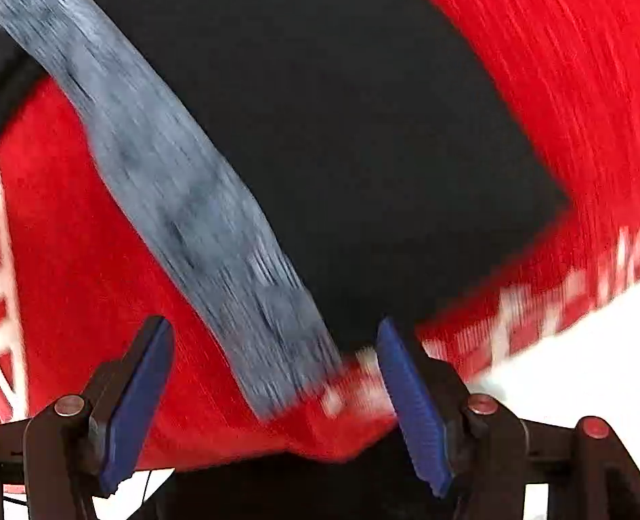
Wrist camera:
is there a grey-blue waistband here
yes

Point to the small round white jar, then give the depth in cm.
I don't see a small round white jar.

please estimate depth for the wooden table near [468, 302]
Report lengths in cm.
I can't see the wooden table here.

